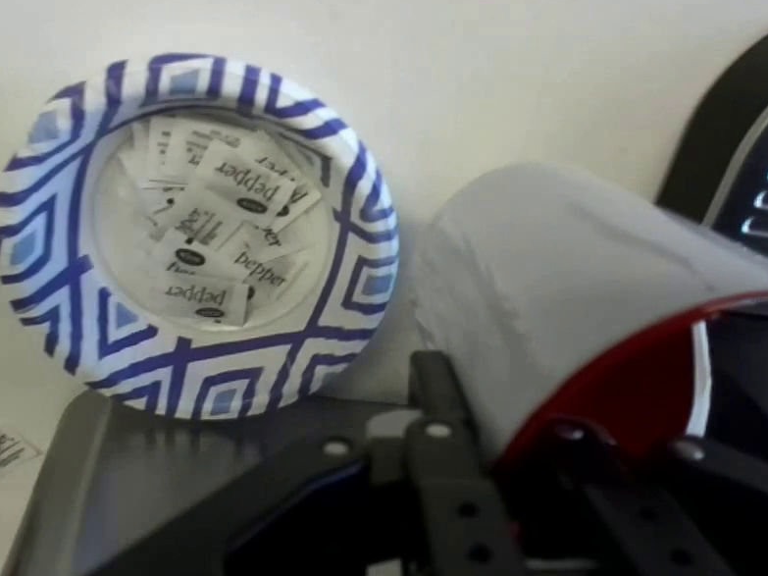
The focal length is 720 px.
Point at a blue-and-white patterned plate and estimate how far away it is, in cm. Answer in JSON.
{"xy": [188, 371], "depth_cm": 31.2}
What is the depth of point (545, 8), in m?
0.264
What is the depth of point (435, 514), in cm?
9.6
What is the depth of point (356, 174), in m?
0.257
